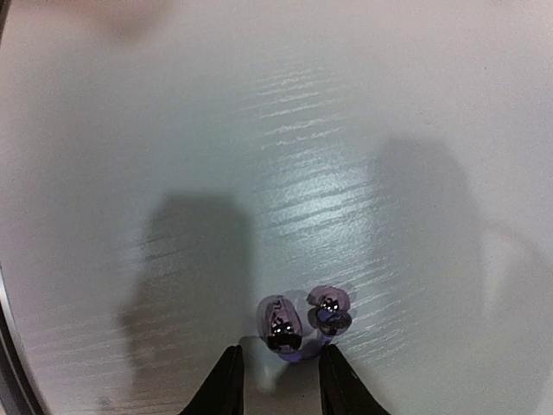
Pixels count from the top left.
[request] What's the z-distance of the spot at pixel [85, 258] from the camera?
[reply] 9.6 centimeters
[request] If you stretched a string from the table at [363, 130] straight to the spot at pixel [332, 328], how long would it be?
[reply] 7.3 centimeters
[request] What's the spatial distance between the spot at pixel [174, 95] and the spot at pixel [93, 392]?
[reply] 13.0 centimeters
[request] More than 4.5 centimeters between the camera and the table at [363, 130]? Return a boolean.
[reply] true
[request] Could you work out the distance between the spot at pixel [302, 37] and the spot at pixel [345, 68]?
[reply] 2.2 centimeters
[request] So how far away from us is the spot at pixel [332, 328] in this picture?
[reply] 9.4 centimeters
